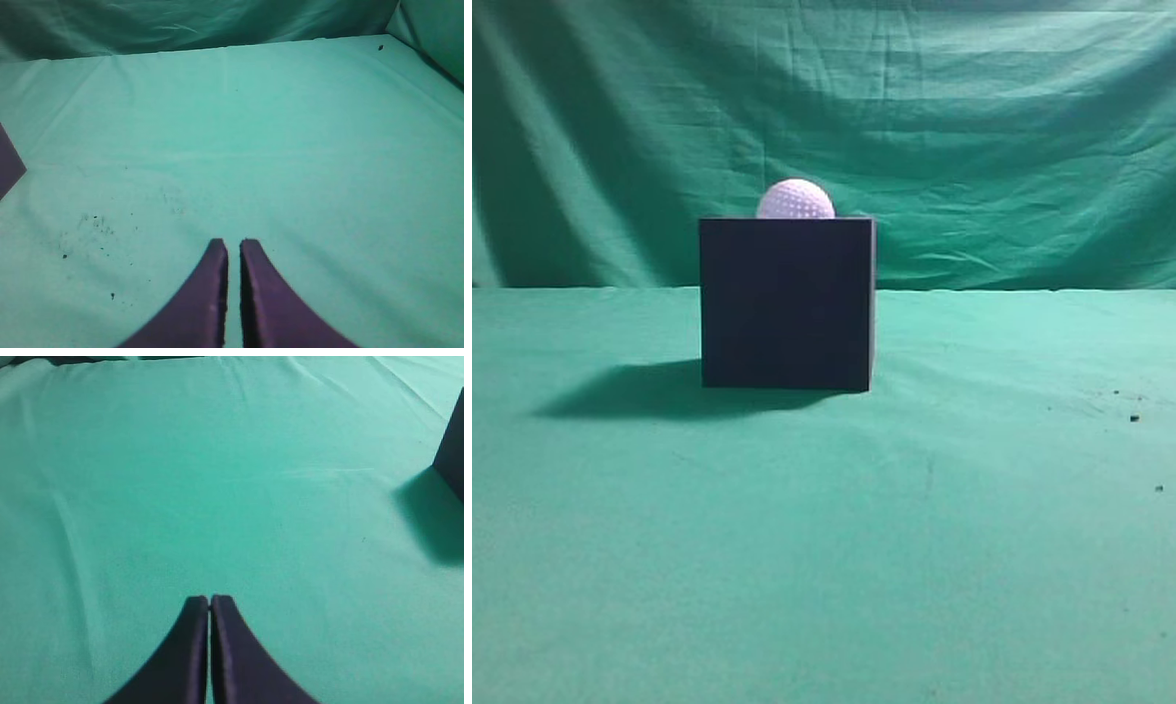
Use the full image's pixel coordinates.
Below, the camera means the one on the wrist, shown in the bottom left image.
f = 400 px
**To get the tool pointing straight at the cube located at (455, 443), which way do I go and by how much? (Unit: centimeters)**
21.7 centimeters right; 1.1 centimeters up

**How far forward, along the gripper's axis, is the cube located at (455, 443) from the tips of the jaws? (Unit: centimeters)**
25.9 centimeters

